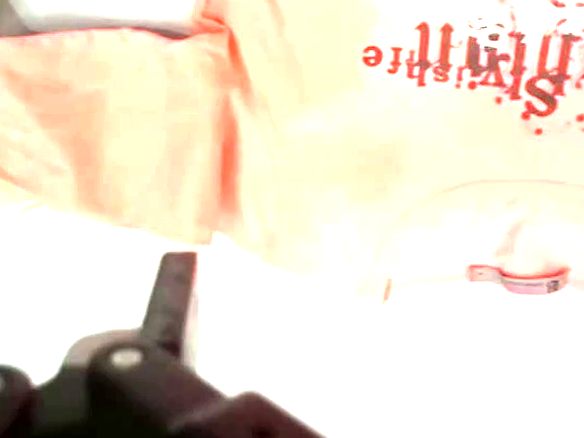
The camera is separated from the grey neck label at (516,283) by 0.550 m.
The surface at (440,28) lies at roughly 0.438 m from the camera.
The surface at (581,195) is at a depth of 0.496 m.
